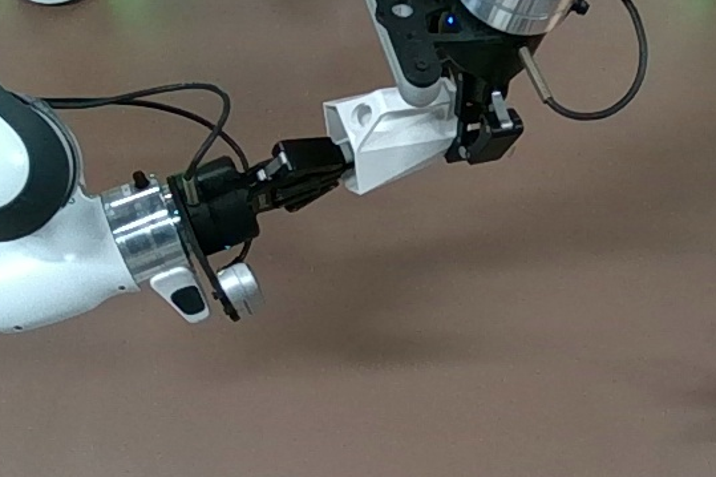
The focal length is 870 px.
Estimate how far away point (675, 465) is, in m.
1.04
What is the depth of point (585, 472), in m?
1.04
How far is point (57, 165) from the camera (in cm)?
59.9
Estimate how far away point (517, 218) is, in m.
1.16
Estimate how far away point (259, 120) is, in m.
1.23
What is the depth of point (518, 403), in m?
1.08
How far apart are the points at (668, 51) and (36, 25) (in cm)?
93.2
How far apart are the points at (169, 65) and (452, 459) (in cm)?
69.4
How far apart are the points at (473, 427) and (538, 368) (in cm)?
11.1
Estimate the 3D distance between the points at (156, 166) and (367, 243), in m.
0.32
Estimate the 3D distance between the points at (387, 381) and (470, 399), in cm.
10.7
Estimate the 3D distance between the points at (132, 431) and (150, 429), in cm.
2.3
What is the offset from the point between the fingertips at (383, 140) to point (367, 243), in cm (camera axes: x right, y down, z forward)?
-3.1, 8.2, 39.3
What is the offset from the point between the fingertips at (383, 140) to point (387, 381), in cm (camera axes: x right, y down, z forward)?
-0.3, 25.8, 32.6
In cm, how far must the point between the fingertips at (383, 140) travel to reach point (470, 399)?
43.1
